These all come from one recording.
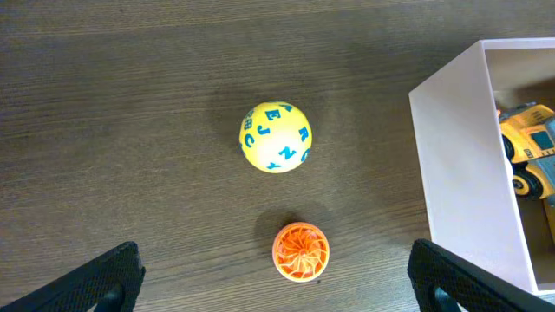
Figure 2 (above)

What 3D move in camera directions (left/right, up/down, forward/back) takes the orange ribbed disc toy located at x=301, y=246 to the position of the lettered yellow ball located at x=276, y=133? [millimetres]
left by 22, up by 100 and back by 20
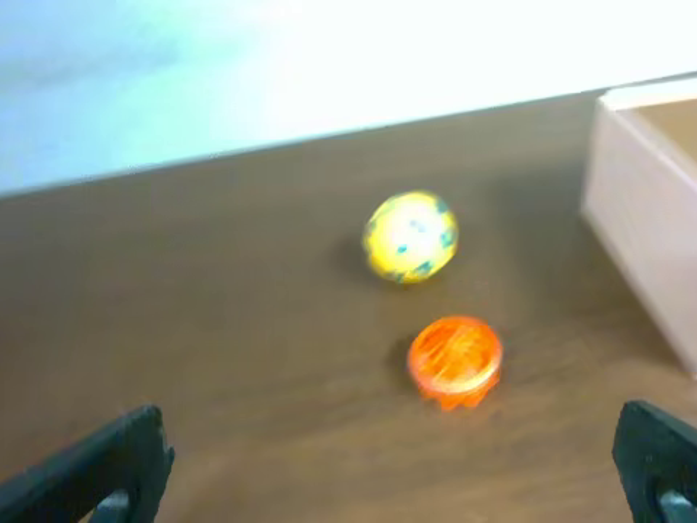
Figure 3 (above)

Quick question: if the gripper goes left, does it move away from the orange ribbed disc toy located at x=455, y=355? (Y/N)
Y.
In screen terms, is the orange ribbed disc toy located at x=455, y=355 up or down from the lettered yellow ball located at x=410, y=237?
down
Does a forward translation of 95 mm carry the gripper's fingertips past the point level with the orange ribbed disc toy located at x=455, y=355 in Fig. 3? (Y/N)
N.
